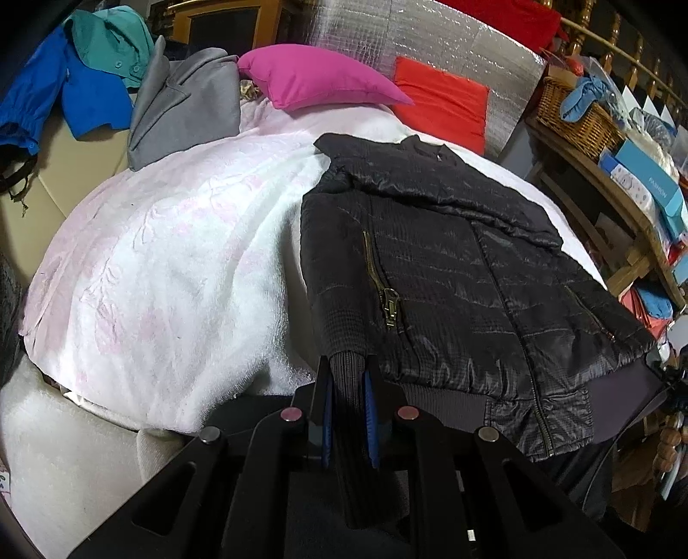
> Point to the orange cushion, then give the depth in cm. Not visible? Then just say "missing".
(443,99), 72.6 centimeters
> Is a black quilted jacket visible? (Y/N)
Y
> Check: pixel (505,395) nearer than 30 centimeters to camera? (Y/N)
Y
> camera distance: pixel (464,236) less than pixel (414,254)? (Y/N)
N
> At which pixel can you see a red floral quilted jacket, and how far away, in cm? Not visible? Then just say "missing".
missing
